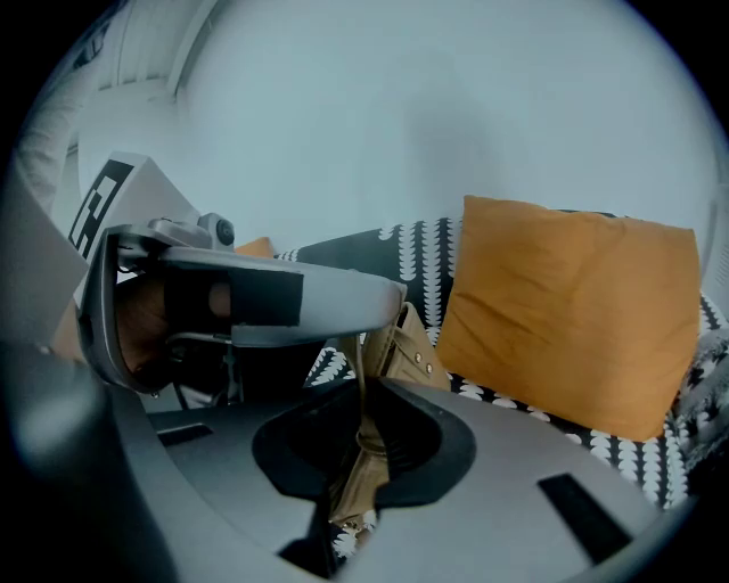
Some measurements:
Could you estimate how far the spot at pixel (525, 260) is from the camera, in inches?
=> Approximately 8.8 inches.
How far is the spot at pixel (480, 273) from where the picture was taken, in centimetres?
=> Approximately 28.9 centimetres.
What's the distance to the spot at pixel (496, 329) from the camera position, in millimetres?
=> Approximately 251 millimetres.
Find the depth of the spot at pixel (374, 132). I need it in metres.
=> Approximately 0.408 metres.
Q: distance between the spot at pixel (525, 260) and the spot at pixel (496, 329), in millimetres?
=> Approximately 127 millimetres.
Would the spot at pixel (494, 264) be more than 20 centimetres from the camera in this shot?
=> Yes.
